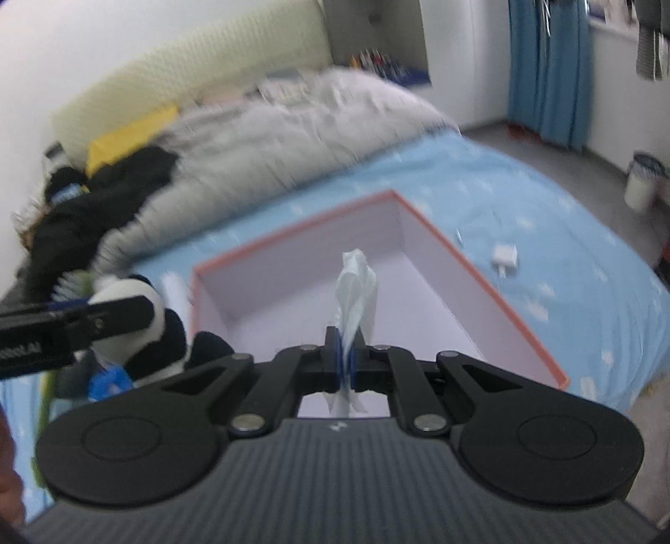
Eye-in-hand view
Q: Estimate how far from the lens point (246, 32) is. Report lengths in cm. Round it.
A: 139 centimeters
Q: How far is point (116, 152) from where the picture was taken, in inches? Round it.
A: 52 inches
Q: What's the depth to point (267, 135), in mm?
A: 812 millimeters
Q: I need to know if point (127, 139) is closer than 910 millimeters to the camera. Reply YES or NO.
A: NO
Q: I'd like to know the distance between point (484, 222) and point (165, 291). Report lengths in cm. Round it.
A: 57 centimeters
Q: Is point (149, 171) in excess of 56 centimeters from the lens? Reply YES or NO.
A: YES
